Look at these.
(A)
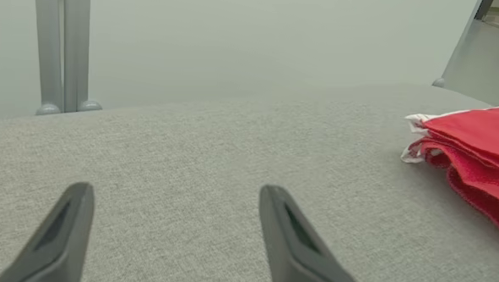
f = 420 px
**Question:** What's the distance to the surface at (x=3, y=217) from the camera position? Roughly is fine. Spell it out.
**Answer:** Twenty centimetres.

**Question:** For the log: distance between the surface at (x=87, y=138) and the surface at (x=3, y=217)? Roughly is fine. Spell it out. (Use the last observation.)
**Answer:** Eleven centimetres.

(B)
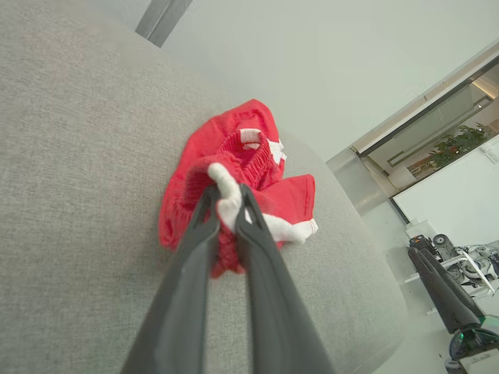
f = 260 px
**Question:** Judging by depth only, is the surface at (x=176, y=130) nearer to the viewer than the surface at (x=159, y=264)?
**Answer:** No.

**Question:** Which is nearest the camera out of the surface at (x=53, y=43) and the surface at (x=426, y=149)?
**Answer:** The surface at (x=53, y=43).

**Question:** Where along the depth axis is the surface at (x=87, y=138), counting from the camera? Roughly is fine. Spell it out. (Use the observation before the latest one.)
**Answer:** Thirty centimetres.

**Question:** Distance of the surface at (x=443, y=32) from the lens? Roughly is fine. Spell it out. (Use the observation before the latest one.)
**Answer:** One hundred fourteen centimetres.

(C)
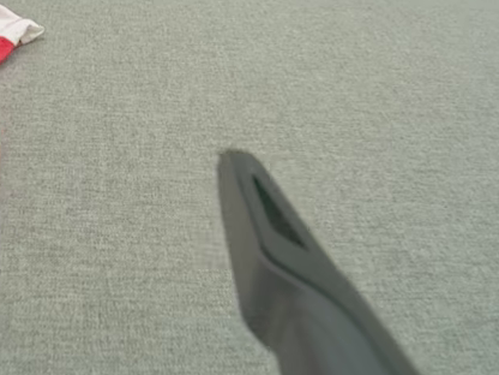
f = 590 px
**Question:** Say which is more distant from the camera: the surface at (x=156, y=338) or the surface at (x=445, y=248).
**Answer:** The surface at (x=445, y=248).

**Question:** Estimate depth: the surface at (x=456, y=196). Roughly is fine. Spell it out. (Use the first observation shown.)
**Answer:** Thirty-four centimetres.

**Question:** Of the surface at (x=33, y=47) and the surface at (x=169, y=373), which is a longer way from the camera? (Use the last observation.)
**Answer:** The surface at (x=33, y=47).

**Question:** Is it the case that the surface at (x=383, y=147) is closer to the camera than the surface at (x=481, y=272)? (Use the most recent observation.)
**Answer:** No.

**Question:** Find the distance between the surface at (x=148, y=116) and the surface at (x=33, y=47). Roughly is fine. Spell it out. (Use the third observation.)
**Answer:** Eight centimetres.

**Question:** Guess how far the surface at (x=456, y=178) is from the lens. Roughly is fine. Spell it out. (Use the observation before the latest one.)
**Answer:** Three hundred thirty-one centimetres.

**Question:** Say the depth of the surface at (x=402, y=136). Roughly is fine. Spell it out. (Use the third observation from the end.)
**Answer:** Forty-four centimetres.

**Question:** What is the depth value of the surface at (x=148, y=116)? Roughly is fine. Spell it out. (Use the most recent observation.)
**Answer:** Twenty-seven centimetres.

